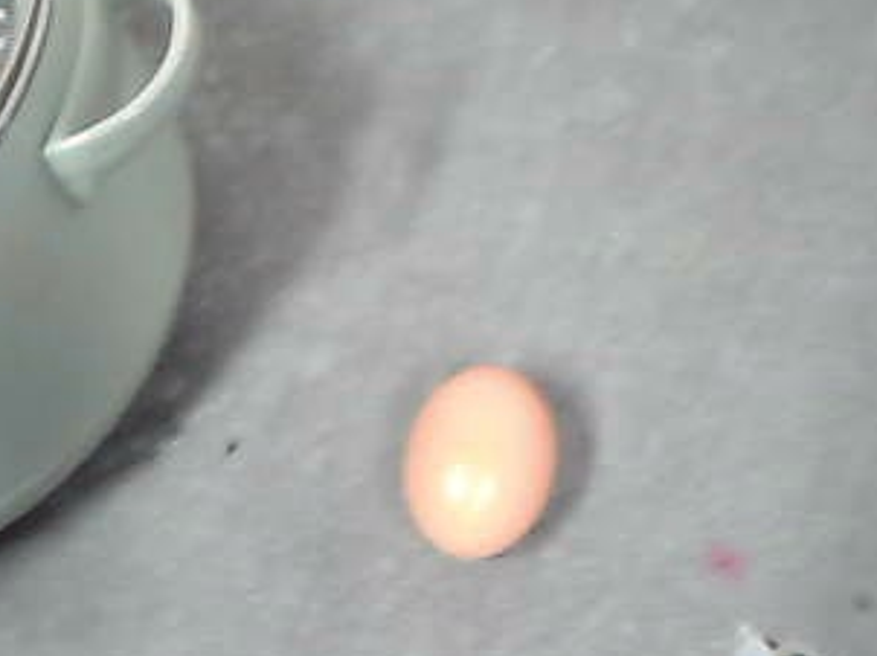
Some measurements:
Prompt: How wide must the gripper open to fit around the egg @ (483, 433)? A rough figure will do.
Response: 4 centimeters

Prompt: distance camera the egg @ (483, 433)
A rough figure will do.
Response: 37 centimeters

